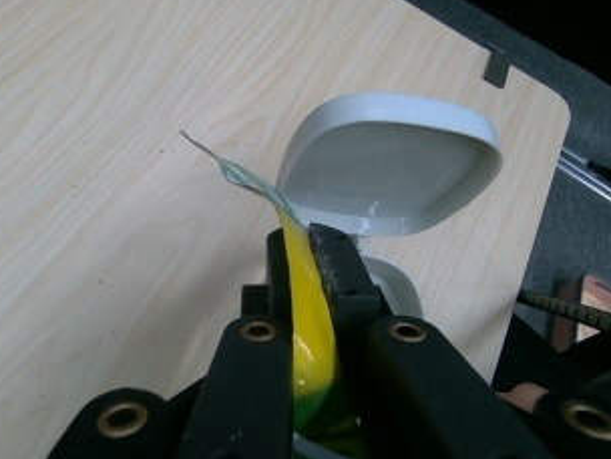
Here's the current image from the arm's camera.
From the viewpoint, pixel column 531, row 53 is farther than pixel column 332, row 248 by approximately 131 cm.
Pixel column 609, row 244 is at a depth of 121 cm.
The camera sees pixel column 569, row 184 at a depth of 126 cm.
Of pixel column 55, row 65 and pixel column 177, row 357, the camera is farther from pixel column 55, row 65.
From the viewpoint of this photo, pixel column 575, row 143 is 132 cm away.
